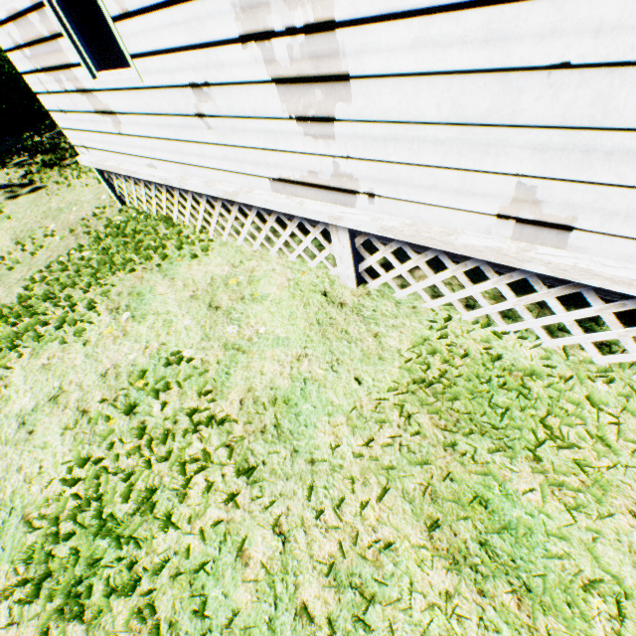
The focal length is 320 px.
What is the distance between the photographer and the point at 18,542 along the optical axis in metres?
2.29

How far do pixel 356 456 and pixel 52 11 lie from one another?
481 cm

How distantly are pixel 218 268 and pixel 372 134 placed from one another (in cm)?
260

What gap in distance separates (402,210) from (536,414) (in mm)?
1609

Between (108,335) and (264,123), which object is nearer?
(264,123)

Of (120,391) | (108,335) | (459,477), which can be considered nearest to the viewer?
(459,477)

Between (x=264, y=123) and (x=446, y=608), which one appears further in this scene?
(x=264, y=123)

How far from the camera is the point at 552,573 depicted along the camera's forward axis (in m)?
1.59

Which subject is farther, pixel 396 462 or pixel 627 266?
pixel 396 462

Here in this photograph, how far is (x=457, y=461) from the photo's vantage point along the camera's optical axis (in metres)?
2.01

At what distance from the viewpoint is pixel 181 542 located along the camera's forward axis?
2047mm

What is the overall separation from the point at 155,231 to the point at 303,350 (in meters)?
3.55

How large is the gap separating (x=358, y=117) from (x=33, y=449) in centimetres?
363

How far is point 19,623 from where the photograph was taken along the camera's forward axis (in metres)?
2.00

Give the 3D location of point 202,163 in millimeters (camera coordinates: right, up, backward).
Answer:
(-1202, 1604, -3301)

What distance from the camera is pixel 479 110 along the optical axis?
5.14 feet

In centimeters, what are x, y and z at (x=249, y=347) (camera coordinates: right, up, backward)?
(-65, -28, -301)

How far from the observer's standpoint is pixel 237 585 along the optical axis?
1.86 m

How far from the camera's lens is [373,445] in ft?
7.16

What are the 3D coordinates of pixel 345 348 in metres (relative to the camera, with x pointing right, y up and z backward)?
(0.24, -0.26, -2.76)

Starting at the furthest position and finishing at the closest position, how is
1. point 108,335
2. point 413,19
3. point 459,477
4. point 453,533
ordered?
point 108,335 → point 459,477 → point 453,533 → point 413,19

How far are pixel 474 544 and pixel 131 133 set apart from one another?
4.98 meters

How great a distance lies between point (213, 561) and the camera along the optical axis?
1.95 m
